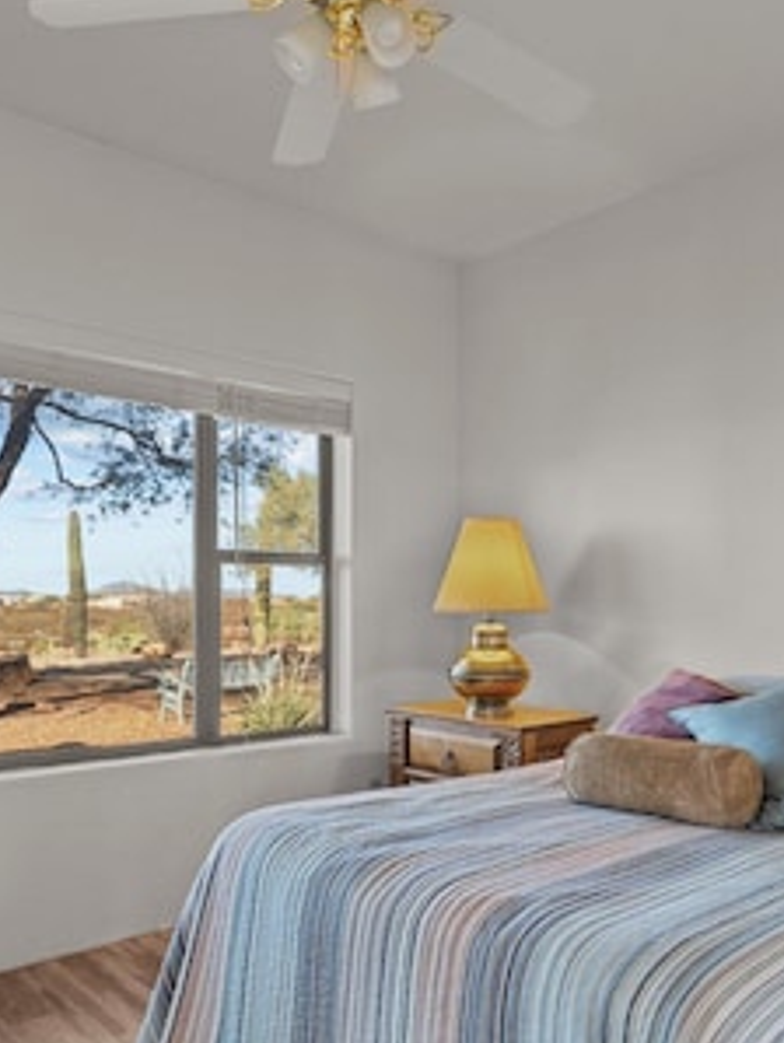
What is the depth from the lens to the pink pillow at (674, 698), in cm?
255.3
